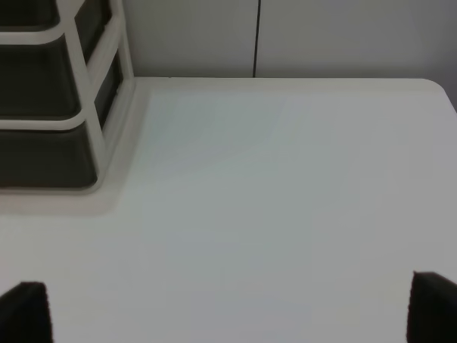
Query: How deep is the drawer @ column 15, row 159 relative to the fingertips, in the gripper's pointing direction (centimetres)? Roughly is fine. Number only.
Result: 35
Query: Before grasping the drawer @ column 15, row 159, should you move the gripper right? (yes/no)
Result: No.
